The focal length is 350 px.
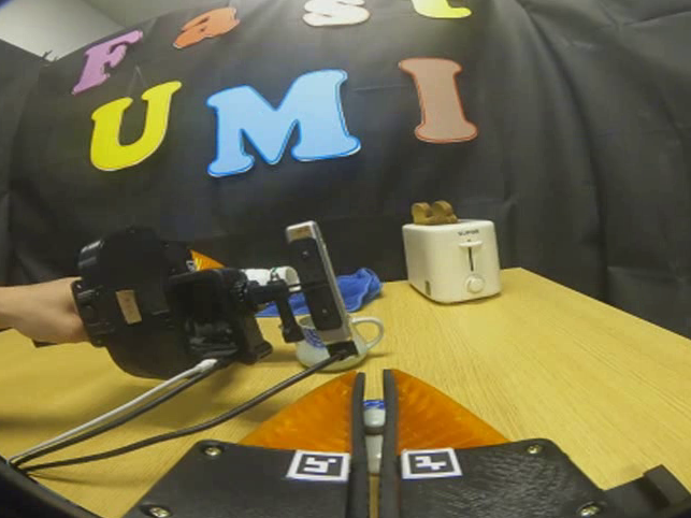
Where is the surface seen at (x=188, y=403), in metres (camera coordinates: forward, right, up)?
(0.289, -0.151, -0.156)

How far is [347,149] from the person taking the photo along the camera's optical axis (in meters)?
0.73

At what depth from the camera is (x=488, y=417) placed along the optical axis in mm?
215

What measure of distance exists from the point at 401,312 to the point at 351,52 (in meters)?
0.68

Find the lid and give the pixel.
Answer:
(373,415)

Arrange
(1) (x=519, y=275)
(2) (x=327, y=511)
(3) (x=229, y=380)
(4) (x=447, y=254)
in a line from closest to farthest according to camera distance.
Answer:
(2) (x=327, y=511) < (3) (x=229, y=380) < (4) (x=447, y=254) < (1) (x=519, y=275)

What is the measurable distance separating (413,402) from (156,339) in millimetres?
155

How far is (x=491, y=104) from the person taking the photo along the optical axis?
27.12 inches

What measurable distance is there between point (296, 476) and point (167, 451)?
0.21m

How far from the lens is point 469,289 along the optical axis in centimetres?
53.2

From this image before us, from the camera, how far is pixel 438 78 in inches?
27.21

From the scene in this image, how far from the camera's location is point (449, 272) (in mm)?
532

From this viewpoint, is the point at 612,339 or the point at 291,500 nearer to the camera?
the point at 291,500

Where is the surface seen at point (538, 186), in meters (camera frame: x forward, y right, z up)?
(0.688, 0.428, 0.187)

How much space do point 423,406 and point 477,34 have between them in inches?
37.13

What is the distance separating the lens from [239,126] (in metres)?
0.75

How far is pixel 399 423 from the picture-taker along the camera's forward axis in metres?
0.10

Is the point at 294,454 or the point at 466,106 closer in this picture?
the point at 294,454
